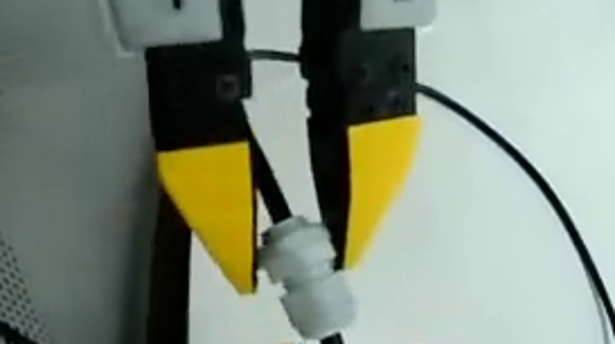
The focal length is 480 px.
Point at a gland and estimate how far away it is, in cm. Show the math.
Pixel: (305, 273)
Endpoints: (279, 221), (335, 334)
Apparent span = sqrt((335 - 279)^2 + (334 - 221)^2) = 126 px
Physical span ≈ 3.2 cm
Distance from the camera = focal length * physical span / apparent span = 480 * 3.2 / 126 = 12.2 cm
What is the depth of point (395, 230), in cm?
27.3
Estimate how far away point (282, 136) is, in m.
0.281
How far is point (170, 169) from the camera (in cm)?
9.5
